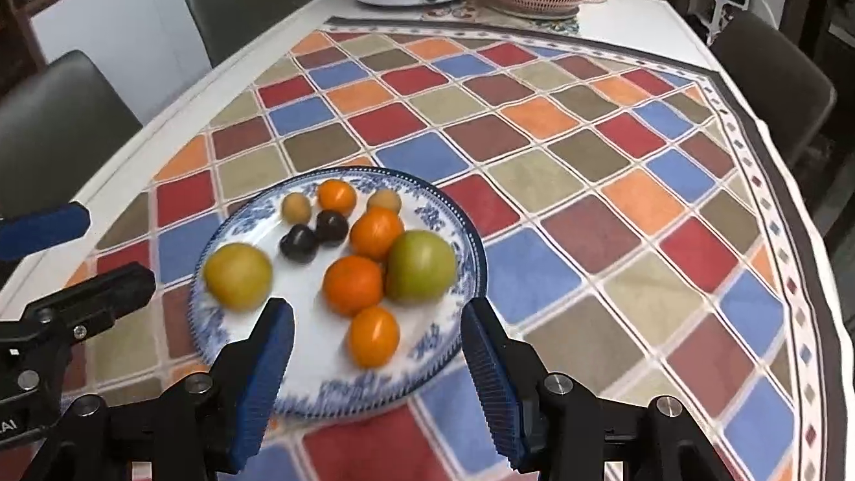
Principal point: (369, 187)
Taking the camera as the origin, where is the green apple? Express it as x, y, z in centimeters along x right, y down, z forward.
(2.7, 4.0, 24.0)
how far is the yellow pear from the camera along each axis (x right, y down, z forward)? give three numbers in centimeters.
(-9.3, 5.1, 25.1)
